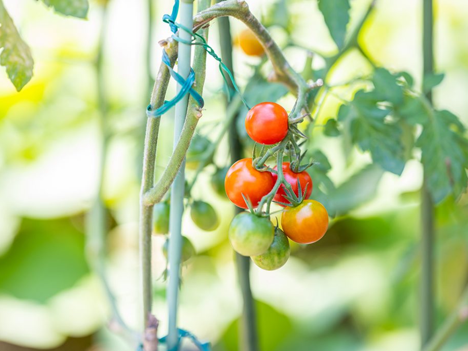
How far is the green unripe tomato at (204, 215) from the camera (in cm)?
111.5
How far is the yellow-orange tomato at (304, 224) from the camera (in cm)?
99.3
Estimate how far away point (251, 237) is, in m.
0.985
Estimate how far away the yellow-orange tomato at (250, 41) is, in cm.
121.0
